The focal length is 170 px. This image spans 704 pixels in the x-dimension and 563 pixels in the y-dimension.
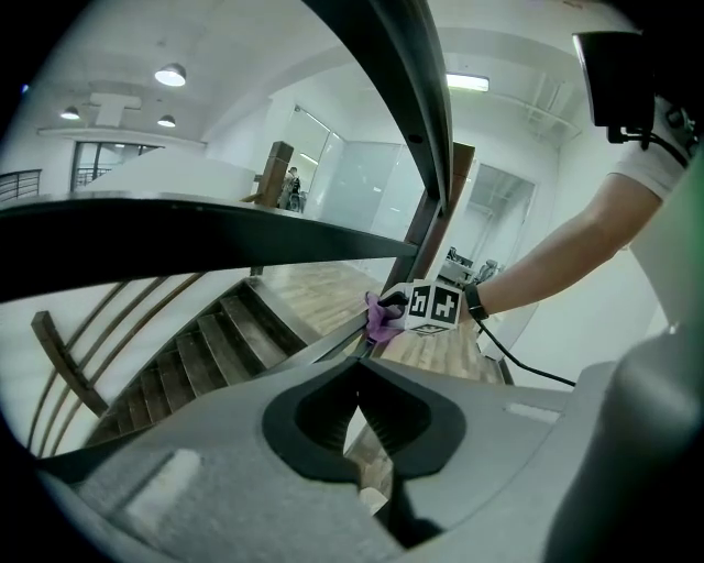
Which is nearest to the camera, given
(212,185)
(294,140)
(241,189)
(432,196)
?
(432,196)

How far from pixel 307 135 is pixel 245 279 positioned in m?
2.619

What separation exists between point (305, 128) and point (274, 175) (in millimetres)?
1903

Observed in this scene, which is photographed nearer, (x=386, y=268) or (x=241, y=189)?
(x=241, y=189)

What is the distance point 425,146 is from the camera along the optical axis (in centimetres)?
19.7

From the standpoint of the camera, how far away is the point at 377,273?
2838mm

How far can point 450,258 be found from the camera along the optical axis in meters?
4.809

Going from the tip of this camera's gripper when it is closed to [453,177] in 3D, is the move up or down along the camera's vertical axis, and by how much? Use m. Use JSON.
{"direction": "up", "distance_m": 0.453}

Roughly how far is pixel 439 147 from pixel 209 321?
68.52 inches

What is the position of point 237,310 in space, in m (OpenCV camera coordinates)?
(-0.970, 0.280, 1.202)

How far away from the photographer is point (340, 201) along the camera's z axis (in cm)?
309.9

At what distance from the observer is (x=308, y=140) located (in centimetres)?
235.8

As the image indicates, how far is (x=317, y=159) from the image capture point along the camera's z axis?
8.950 ft

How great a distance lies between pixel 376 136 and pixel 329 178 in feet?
4.000

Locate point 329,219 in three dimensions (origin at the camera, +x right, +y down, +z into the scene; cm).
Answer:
(-50.0, -118.2, 327.4)

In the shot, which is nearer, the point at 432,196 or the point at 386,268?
the point at 432,196

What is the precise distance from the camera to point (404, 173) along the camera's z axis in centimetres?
238.4

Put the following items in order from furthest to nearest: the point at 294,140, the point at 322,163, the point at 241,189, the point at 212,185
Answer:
the point at 322,163 > the point at 294,140 > the point at 241,189 > the point at 212,185

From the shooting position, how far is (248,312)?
1229 mm

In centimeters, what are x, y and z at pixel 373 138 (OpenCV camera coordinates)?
(35.9, -257.1, 253.0)

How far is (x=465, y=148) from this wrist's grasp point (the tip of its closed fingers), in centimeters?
82.7

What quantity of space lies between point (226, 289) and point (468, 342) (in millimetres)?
2705

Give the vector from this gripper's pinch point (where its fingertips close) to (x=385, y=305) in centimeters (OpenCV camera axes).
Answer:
(7.2, 1.8, 30.3)

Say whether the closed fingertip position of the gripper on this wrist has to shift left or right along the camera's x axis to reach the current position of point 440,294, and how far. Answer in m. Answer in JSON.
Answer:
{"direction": "right", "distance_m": 0.144}

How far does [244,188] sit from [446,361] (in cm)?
233.2

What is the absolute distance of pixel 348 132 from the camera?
8.921ft

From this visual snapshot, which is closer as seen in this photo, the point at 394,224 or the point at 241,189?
the point at 241,189
